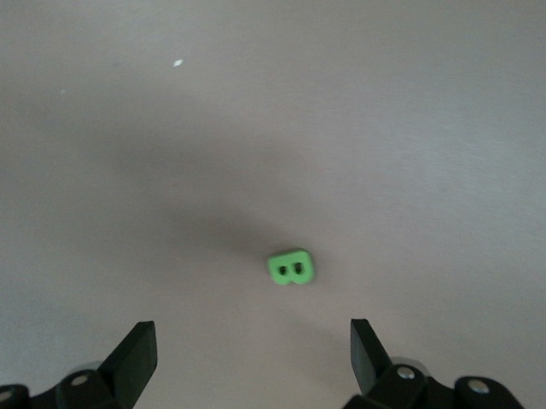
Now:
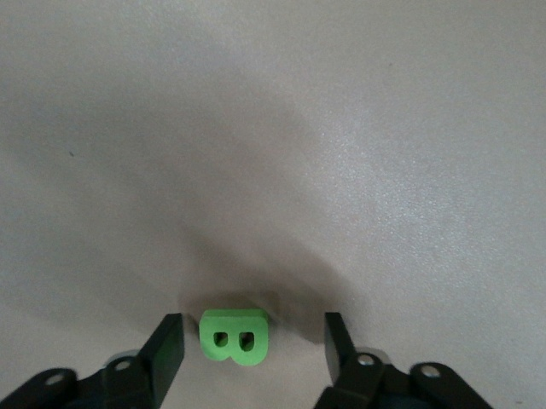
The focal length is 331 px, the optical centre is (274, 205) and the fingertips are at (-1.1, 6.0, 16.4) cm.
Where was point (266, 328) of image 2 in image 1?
[308, 257]
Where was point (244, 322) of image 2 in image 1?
[294, 257]
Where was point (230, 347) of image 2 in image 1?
[290, 273]
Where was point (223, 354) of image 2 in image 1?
[287, 278]
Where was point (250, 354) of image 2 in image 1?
[302, 275]
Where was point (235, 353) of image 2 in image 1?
[294, 276]
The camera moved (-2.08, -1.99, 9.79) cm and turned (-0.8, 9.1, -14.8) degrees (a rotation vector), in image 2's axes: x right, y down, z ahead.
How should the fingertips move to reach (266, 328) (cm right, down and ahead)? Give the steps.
Match in image 1: (308, 257)
Lens distortion: small
With the camera's turn undone = (308, 257) rotated by (0.8, -9.1, 14.8) degrees = (242, 252)
Disparity in y = 252 - 328 = -76 px
Pixels from centre = 252 - 205 = 47 px
Depth = (focal length * move down - pixels from centre * move ahead) / disparity = (331 * (-1.99) - 47 * 9.79) / (-76) = (-658.69 - 460.13) / (-76) = -1118.82 / (-76) = 14.7 cm
Right of the camera = (x - centre x) * depth / focal length = (266 - 274) * 14.7 / 331 = -0.4 cm
Down from the camera = (y - centre y) * depth / focal length = (328 - 205) * 14.7 / 331 = 5.5 cm
From the fingertips = (right, down, depth) - fingertips = (-0.4, 5.5, 14.7) - (-1.1, 6.0, 16.4) = (0.7, -0.5, -1.7) cm
Between the fingers? yes
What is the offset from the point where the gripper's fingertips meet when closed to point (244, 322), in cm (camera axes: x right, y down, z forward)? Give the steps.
Match in image 1: (294, 257)
Lens distortion: small
With the camera's turn undone = (294, 257) rotated by (0.8, -9.1, 14.8) degrees = (228, 249)
Disparity in y = 249 - 322 = -73 px
Pixels from centre = 249 - 205 = 44 px
Depth = (focal length * move down - pixels from centre * move ahead) / disparity = (331 * (-1.99) - 44 * 9.79) / (-73) = (-658.69 - 430.76) / (-73) = -1089.45 / (-73) = 14.9 cm
Right of the camera = (x - centre x) * depth / focal length = (244 - 274) * 14.9 / 331 = -1.4 cm
Down from the camera = (y - centre y) * depth / focal length = (322 - 205) * 14.9 / 331 = 5.3 cm
From the fingertips = (right, down, depth) - fingertips = (-1.4, 5.3, 14.9) - (-1.1, 6.0, 16.4) = (-0.3, -0.7, -1.5) cm
Between the fingers? yes
